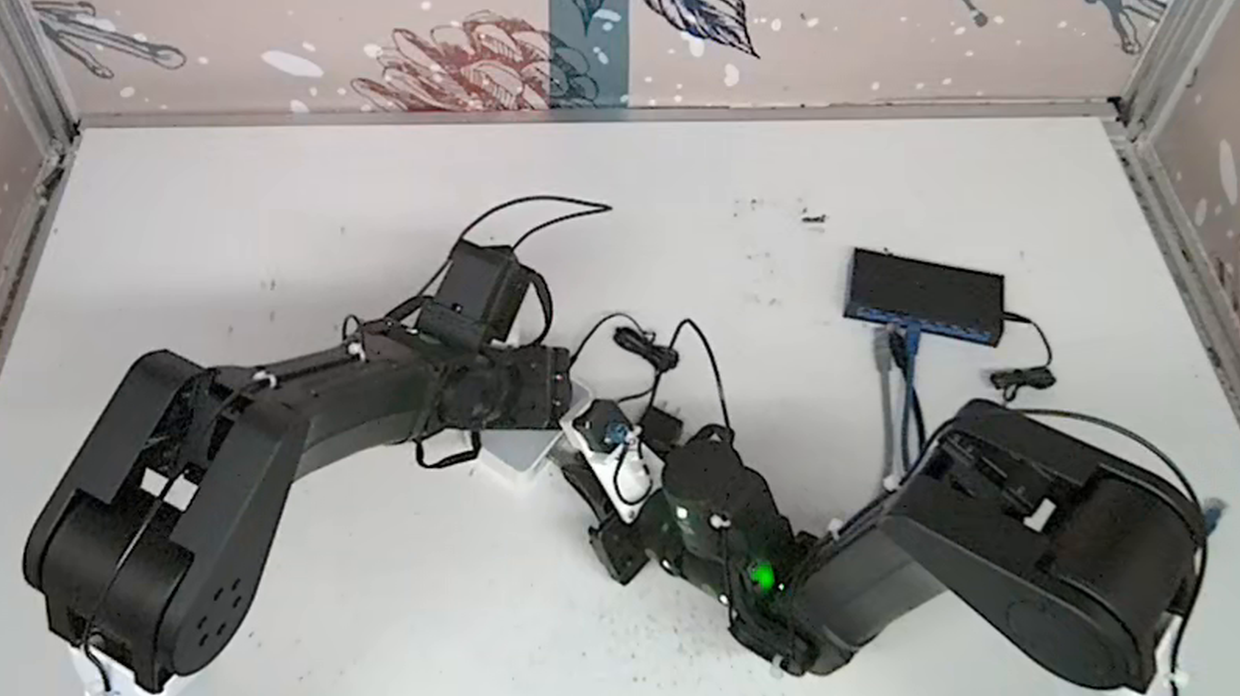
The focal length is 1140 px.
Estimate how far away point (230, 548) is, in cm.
51.0
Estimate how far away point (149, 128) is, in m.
1.27
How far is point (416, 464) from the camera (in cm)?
82.1
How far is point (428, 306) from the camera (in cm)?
80.5
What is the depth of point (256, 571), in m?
0.55
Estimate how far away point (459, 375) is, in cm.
74.3
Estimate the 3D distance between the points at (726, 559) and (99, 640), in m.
0.40
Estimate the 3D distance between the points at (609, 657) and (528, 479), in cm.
15.9
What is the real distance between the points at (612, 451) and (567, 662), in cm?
17.6
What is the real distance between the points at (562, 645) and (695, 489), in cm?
21.1
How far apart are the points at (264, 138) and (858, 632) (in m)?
0.81
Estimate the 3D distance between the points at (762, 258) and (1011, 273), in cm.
23.8
